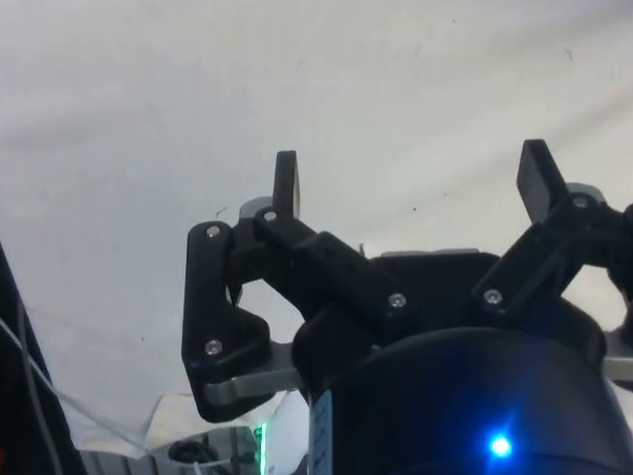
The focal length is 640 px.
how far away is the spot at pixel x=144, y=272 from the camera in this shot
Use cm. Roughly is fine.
~70 centimeters
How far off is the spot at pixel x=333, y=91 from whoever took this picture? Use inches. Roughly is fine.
~22 inches
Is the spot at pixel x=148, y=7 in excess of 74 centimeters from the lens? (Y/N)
N
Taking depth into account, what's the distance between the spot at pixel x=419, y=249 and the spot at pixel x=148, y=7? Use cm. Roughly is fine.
~35 centimeters
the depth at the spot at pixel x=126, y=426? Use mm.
~875 millimeters
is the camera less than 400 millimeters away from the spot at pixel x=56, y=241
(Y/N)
N
